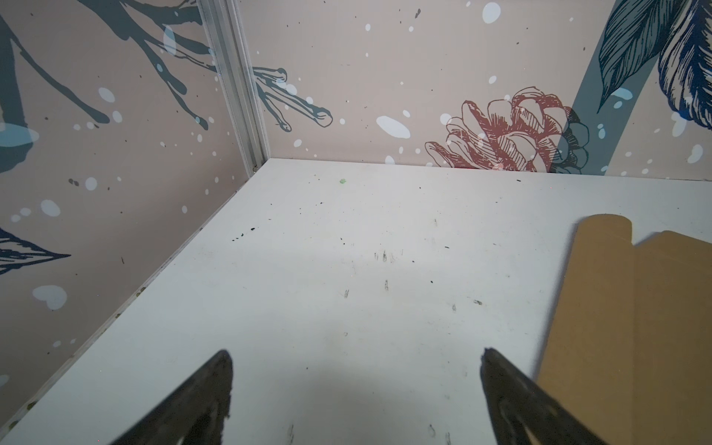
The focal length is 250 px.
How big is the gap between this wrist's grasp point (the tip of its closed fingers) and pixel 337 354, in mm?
117

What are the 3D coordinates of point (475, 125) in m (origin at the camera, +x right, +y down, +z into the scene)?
(0.210, -0.147, 0.434)

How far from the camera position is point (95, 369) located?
0.195 metres

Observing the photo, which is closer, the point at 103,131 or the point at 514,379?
the point at 514,379

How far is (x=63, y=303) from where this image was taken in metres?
0.241

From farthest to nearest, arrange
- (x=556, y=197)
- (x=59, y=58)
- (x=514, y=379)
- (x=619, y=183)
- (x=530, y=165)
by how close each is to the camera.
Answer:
(x=530, y=165) → (x=619, y=183) → (x=556, y=197) → (x=59, y=58) → (x=514, y=379)

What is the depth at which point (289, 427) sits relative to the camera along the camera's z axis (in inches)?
6.42

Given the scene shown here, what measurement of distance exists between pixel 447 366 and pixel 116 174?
0.378 metres

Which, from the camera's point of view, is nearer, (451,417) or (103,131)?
(451,417)

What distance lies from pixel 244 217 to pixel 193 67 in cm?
22.2

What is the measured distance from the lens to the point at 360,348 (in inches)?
7.93

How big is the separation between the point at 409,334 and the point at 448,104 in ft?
1.193

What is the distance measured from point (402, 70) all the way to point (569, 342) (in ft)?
1.282

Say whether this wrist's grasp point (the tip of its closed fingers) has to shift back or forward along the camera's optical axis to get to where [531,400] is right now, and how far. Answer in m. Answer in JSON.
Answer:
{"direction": "back", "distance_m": 0.025}

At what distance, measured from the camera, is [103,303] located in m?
0.274

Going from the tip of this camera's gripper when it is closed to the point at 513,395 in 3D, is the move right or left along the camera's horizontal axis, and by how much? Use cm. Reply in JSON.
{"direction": "right", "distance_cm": 4.9}

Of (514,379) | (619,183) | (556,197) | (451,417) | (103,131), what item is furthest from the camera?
(619,183)

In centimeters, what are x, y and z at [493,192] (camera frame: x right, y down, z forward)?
(20.5, -3.3, 37.0)

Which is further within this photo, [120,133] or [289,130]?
[289,130]

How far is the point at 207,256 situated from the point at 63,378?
13.2 cm

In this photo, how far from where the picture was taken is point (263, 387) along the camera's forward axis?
0.597 ft

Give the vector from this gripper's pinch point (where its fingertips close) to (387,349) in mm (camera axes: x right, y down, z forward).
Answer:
(27, 48, 107)

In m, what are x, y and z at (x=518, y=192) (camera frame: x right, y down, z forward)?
(0.241, -0.033, 0.368)

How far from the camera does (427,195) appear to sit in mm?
368

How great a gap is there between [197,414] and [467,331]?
0.199 meters

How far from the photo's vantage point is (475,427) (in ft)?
0.528

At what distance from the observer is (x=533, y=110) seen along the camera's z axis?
40.8 centimetres
